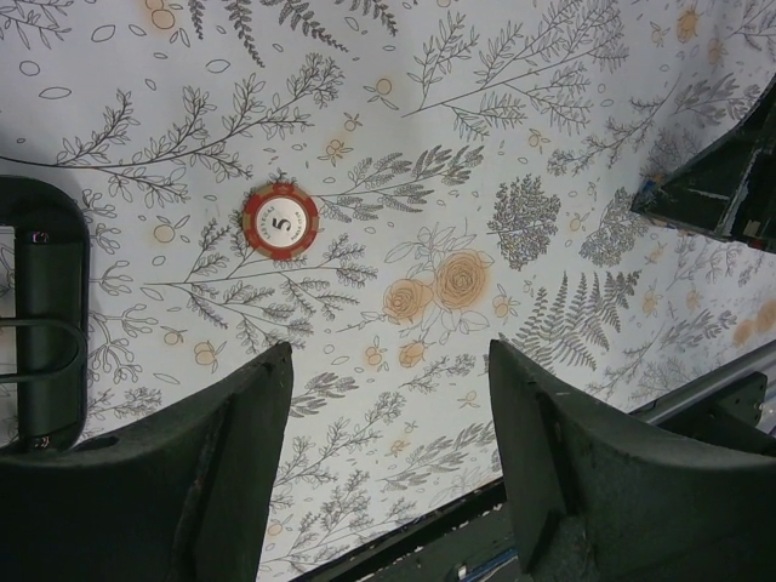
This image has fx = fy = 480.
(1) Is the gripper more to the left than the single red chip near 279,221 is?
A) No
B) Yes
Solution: A
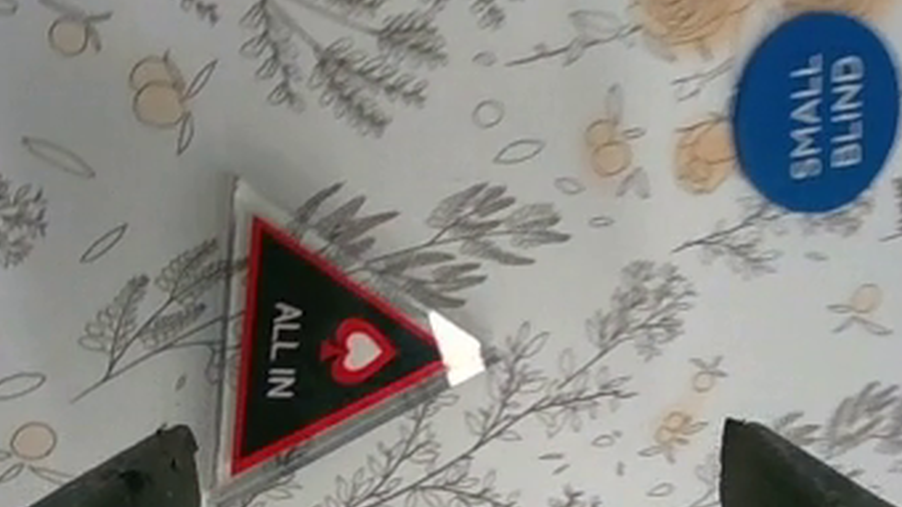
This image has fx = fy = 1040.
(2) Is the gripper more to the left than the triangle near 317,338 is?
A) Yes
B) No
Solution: B
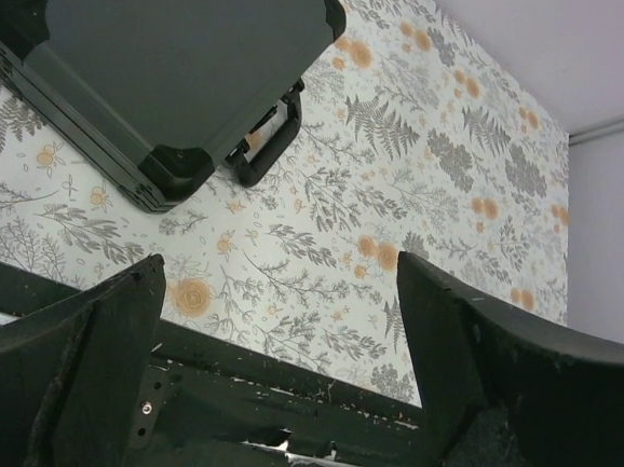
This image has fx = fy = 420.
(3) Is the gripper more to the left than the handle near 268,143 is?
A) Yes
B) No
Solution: B
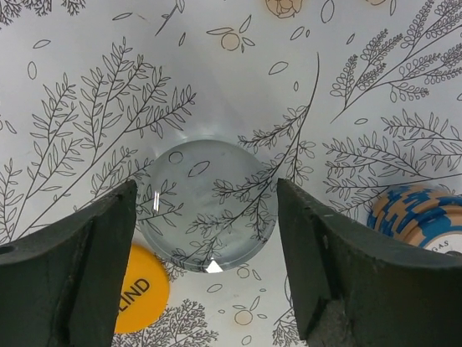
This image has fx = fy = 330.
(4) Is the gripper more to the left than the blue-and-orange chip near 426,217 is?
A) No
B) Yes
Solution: B
